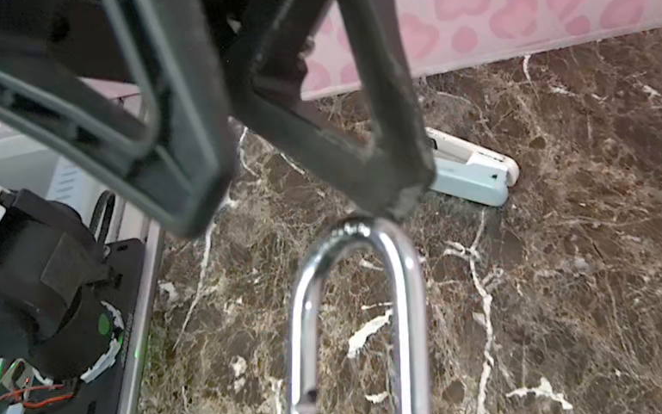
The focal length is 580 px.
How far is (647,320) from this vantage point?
42.3 cm

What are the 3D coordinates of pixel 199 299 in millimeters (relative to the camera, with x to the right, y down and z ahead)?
(-109, 74, 532)

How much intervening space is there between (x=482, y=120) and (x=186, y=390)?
0.361 m

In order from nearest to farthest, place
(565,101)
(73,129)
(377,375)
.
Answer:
(73,129) < (377,375) < (565,101)

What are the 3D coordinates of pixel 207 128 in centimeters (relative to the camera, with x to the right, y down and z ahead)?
(-1.6, -1.0, 8.2)

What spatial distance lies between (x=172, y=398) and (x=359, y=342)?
15.0cm

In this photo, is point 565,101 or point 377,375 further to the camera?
point 565,101

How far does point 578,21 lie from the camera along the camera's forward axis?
682mm

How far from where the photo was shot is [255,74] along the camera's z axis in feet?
0.505

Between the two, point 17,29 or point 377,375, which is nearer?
point 17,29

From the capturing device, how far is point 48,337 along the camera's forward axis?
17.65 inches

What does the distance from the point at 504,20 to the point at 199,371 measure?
0.497m

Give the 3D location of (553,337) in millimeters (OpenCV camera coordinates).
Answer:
(173, 94, 433)

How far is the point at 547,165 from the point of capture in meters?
0.530

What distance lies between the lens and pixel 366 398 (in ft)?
1.455

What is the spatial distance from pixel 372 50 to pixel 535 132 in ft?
1.581

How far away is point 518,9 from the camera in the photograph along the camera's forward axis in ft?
2.189

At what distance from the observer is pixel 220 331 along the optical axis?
0.508m

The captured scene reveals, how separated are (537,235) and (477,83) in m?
0.202

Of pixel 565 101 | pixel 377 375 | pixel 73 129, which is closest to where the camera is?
pixel 73 129

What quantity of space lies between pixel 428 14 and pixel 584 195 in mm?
289

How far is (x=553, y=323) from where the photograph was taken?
0.441m
